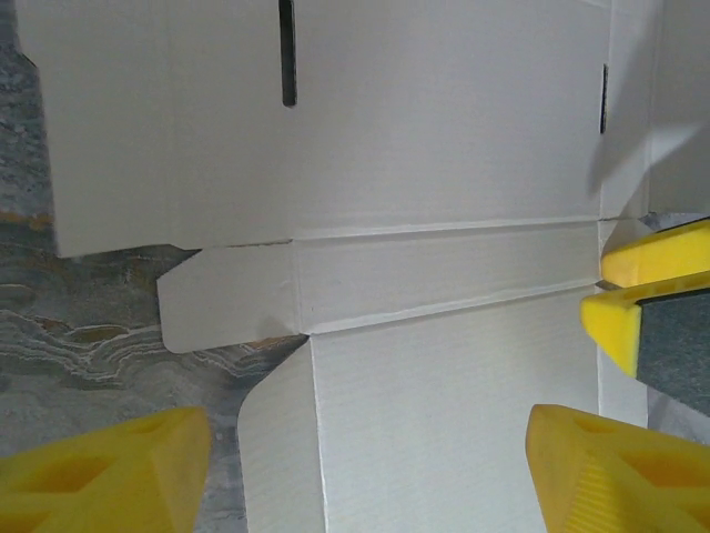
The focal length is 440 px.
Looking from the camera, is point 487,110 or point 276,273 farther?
point 487,110

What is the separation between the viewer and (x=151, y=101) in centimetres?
14.8

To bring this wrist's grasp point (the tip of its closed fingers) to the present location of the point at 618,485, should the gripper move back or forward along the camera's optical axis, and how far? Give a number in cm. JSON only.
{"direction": "back", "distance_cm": 3.2}

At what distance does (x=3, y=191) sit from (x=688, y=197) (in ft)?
1.29

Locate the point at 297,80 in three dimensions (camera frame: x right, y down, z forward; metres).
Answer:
(-0.025, -0.074, 0.172)

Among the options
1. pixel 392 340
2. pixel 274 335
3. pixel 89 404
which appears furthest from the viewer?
pixel 392 340

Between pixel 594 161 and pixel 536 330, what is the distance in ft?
0.36

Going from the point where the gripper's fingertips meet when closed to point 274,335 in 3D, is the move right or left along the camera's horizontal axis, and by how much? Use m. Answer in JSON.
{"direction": "left", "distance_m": 0.035}

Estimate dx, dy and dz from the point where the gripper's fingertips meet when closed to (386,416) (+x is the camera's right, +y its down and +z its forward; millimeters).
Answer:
(11, 33, 105)

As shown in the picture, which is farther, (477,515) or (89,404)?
(477,515)

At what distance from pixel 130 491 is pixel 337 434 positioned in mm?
128

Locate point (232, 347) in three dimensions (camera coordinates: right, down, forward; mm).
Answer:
(-48, 30, 164)

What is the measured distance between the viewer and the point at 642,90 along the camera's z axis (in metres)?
0.28

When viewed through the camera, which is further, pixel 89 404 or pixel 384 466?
pixel 384 466

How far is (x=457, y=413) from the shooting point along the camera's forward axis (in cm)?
21.8

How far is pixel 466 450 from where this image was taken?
221mm

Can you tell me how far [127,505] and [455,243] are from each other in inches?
6.91

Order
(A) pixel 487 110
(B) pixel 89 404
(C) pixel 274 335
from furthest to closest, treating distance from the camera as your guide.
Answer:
(A) pixel 487 110 > (C) pixel 274 335 > (B) pixel 89 404

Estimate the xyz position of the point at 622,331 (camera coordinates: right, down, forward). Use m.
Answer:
(0.114, 0.028, 0.187)

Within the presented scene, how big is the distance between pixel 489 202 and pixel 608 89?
124mm

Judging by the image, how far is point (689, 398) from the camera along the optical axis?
0.17 m

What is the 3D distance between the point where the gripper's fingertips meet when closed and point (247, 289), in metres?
0.09

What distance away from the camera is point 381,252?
0.19m

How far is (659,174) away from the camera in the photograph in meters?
0.30

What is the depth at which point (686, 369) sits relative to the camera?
17.3 centimetres

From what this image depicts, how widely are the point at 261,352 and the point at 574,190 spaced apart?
201 mm

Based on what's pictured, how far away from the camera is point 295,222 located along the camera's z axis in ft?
0.57
